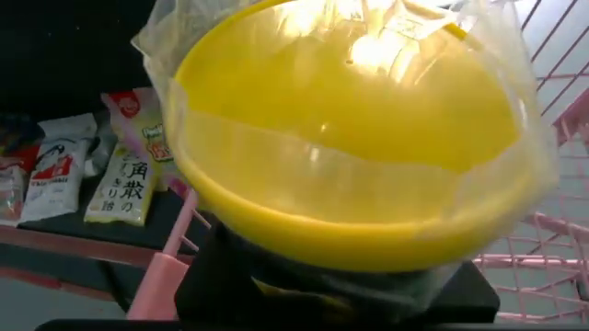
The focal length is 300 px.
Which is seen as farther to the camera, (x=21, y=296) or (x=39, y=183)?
(x=21, y=296)

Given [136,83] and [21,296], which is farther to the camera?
[21,296]

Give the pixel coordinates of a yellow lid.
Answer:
(350, 119)

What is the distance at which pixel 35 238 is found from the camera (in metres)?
0.557

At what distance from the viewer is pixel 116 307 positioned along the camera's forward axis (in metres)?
0.913

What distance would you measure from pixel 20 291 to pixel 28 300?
0.066 metres

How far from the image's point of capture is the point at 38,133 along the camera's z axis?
727mm

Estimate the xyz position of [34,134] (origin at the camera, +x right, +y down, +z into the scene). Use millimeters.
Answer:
(-623, -75, 723)

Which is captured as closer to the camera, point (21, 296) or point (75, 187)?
point (75, 187)

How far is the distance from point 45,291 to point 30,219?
26.38 inches

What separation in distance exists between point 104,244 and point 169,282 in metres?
0.390

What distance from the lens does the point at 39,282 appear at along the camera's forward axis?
3.364 feet

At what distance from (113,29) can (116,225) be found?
1.057 feet

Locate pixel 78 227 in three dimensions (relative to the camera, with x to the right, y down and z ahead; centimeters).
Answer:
(-37.3, 10.8, 52.2)

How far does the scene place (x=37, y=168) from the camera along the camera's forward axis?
23.10 inches

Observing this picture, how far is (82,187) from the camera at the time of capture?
574 millimetres

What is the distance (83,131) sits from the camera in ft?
1.998

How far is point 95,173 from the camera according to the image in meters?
0.572
